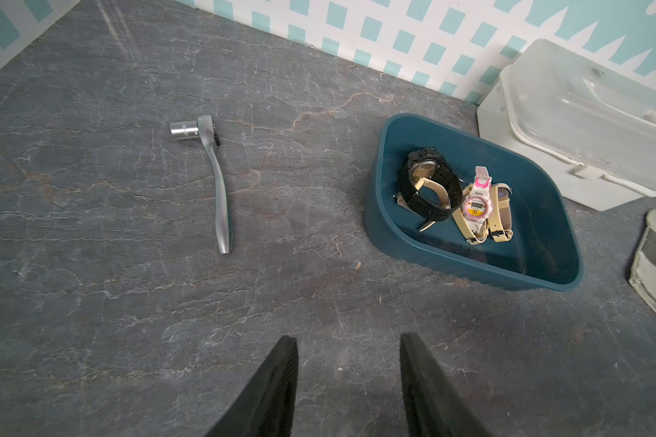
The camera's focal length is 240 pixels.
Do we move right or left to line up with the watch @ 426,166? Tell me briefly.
Measured against the claw, the watch @ 426,166 lies right.

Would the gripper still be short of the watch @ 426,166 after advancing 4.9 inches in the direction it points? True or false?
True

